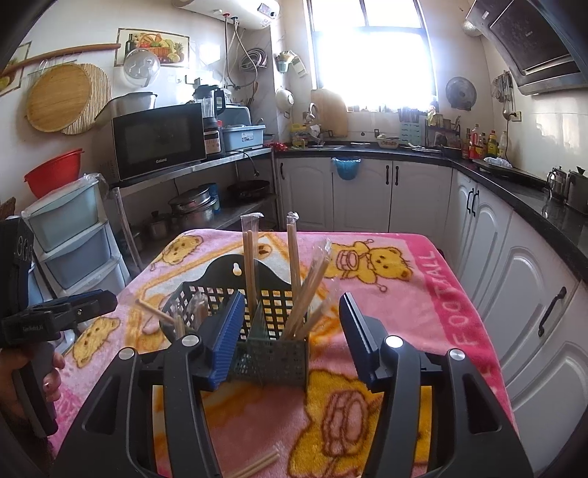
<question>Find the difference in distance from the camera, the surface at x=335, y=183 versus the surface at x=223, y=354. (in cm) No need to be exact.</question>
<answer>141</answer>
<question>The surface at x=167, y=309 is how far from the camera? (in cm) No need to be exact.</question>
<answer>24</answer>
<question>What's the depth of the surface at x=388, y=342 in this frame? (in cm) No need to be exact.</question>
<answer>7</answer>
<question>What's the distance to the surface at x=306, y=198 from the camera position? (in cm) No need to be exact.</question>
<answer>164</answer>
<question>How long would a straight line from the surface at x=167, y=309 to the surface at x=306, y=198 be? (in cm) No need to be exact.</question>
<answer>148</answer>
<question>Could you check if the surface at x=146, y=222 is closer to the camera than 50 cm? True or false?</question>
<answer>false</answer>
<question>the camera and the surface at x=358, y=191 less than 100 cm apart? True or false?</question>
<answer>false</answer>
